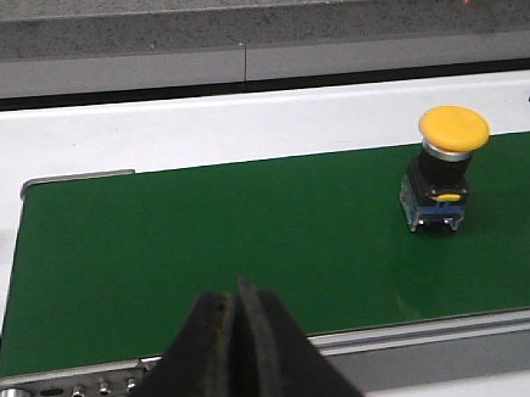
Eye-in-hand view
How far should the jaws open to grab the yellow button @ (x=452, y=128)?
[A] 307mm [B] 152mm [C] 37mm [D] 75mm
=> C
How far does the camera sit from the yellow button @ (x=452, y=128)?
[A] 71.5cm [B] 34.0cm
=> B
